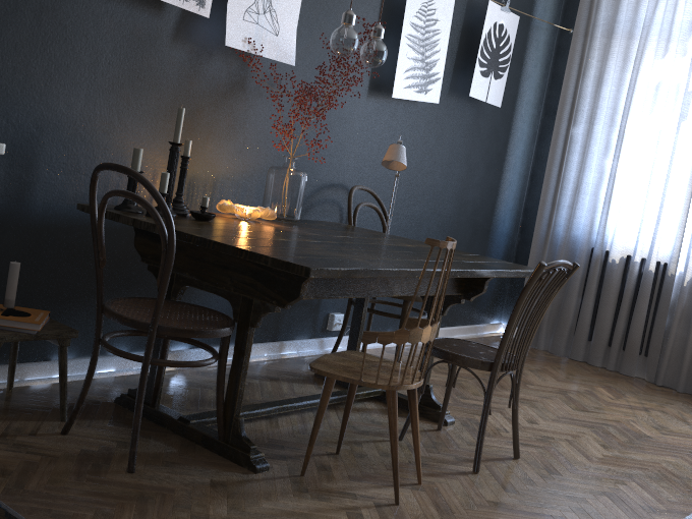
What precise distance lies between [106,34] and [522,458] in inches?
91.2

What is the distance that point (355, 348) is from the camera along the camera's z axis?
4.21 metres

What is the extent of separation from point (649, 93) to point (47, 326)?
4172 mm

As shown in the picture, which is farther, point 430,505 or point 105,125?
point 105,125

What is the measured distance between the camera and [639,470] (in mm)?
3809

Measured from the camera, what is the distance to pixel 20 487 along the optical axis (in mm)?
2472

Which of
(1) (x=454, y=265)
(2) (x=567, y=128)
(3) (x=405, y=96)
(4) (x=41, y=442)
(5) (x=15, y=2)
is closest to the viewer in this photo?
(4) (x=41, y=442)

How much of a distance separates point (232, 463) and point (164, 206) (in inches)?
36.3

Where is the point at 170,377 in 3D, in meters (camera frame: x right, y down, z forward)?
(-0.75, 0.50, 3.84)

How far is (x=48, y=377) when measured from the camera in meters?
3.44

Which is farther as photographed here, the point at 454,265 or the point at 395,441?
the point at 454,265

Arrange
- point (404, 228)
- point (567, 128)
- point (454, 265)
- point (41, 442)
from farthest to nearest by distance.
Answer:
1. point (567, 128)
2. point (404, 228)
3. point (454, 265)
4. point (41, 442)

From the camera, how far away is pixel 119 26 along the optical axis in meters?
3.39

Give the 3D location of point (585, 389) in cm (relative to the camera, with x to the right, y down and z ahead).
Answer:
(134, 72, 520)

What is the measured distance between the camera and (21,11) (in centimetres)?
305

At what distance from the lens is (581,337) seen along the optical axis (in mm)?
5989

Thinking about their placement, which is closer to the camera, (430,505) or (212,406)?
(430,505)

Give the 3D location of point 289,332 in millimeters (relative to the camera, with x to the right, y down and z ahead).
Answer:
(-291, 372, 4628)

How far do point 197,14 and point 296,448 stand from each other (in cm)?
180

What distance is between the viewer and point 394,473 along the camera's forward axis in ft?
9.53

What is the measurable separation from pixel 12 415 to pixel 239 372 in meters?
0.79

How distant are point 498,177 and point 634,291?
3.66 ft

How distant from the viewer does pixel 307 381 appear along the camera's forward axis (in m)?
4.21
